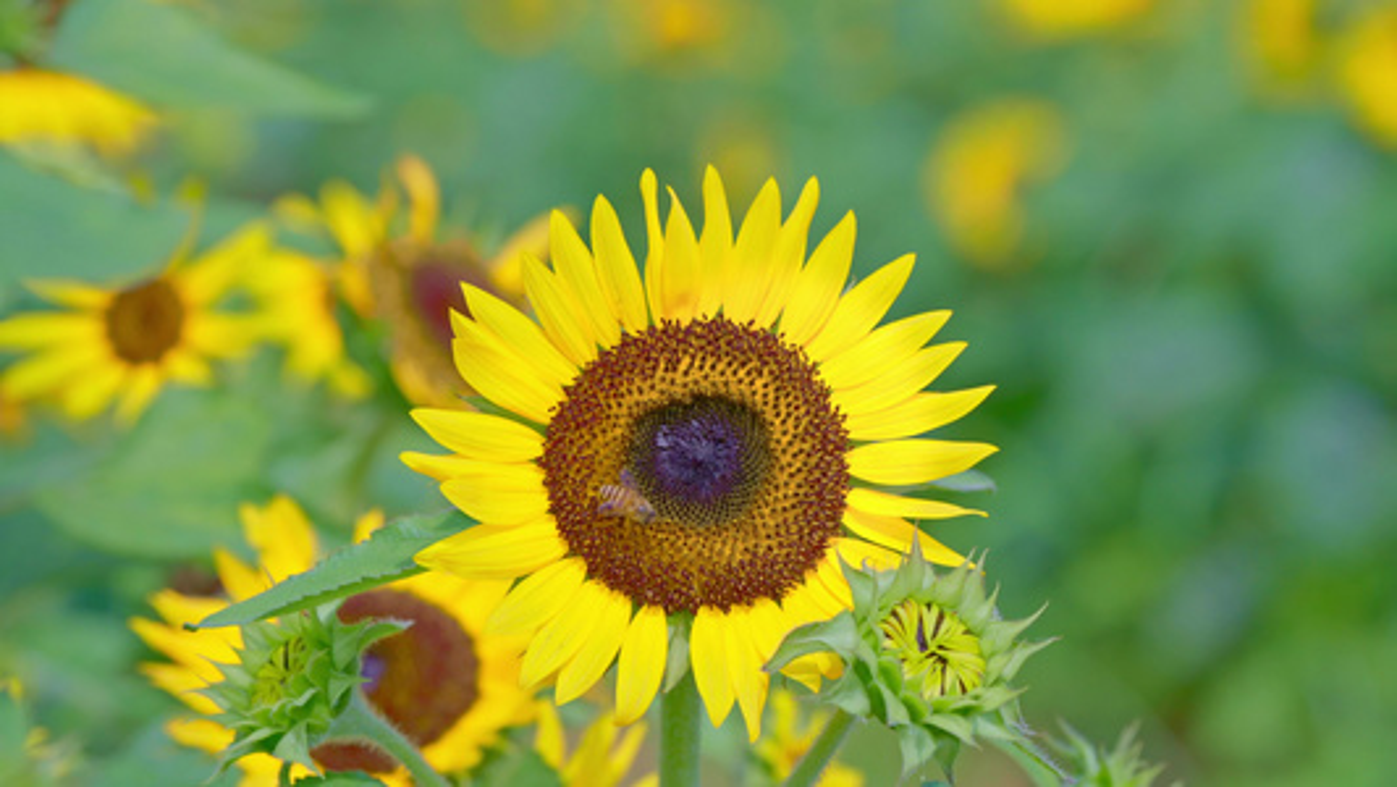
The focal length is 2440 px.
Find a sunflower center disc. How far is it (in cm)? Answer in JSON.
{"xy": [698, 465], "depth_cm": 56.0}
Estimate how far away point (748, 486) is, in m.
0.56
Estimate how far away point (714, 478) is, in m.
0.56
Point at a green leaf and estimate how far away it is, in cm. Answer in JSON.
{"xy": [344, 570], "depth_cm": 49.0}
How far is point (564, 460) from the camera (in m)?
0.54
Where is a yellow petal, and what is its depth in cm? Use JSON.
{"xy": [714, 242], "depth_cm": 54.5}
